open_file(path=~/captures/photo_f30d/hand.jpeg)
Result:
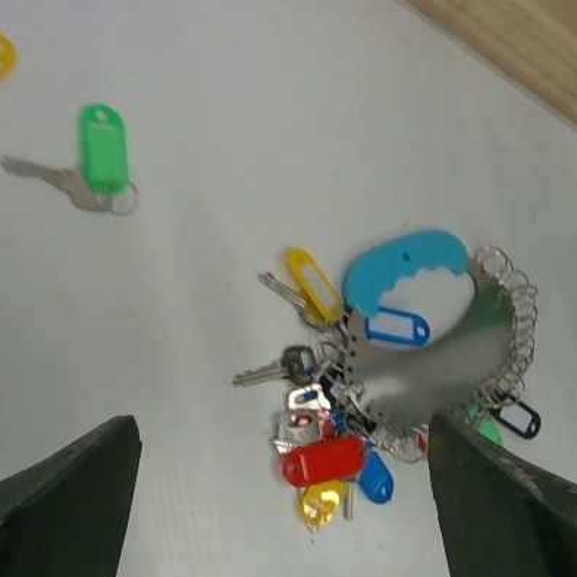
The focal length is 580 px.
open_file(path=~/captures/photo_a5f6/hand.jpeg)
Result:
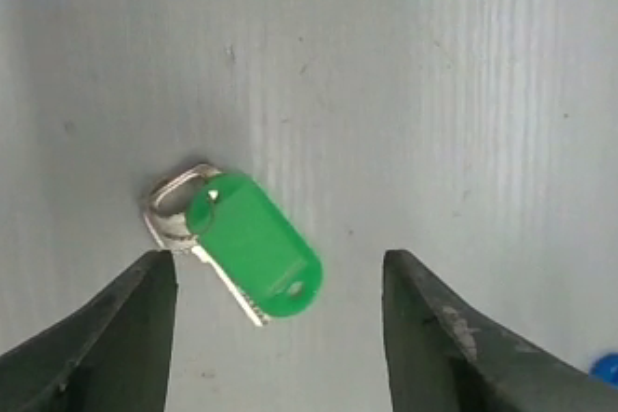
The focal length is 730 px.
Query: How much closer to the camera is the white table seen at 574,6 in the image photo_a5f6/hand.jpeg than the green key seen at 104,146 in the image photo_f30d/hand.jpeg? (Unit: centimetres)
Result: 7.4 centimetres.
